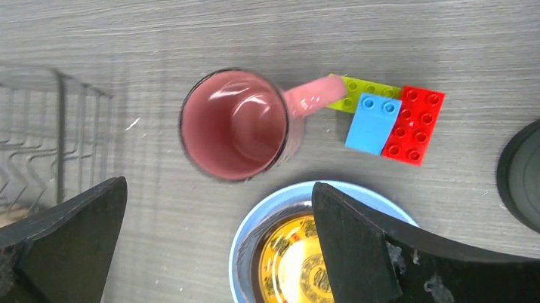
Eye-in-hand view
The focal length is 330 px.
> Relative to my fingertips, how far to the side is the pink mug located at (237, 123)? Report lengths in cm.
With respect to the gripper tips, the lateral displacement of the pink mug located at (237, 123) is 1.8 centimeters right.
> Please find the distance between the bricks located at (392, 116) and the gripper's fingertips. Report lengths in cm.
The gap from the gripper tips to the bricks located at (392, 116) is around 18.7 centimeters.
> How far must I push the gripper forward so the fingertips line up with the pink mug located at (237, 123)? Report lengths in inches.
The pink mug located at (237, 123) lies ahead of the gripper tips, along the gripper axis, by 6.4 inches.
